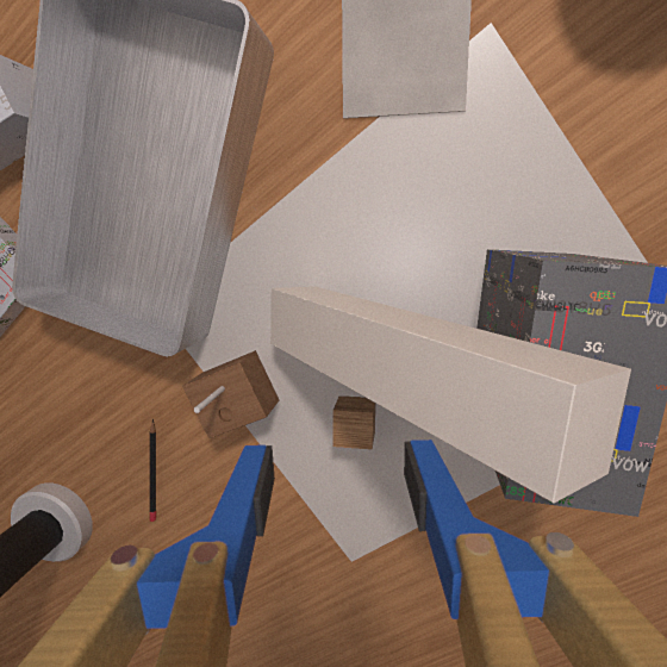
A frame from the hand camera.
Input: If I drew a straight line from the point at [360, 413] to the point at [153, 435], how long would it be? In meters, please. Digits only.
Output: 0.226
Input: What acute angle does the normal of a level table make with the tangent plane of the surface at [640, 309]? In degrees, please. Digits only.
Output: 90
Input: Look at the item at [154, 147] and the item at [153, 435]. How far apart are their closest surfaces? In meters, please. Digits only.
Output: 0.097
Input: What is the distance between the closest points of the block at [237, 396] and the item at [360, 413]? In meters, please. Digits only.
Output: 0.059
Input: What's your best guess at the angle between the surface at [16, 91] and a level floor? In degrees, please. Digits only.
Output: 90
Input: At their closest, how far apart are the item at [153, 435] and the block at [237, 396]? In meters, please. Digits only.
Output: 0.074
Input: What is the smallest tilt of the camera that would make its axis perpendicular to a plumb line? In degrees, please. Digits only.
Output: 74
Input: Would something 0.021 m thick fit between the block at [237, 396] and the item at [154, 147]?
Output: yes
